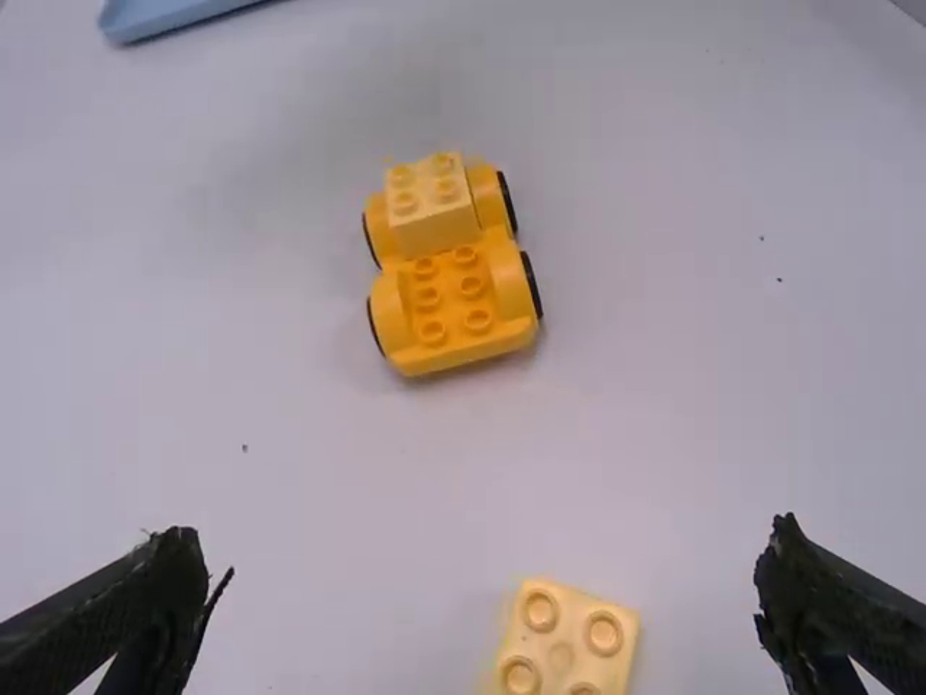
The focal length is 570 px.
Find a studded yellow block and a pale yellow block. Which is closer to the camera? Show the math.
Studded yellow block: pixel (570, 643), depth ≈ 13.4 cm
Pale yellow block: pixel (428, 199), depth ≈ 20.6 cm
Comparison: 13.4 < 20.6
Answer: studded yellow block
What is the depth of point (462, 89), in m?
0.31
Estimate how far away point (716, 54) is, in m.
0.28
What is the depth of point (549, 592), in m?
0.14
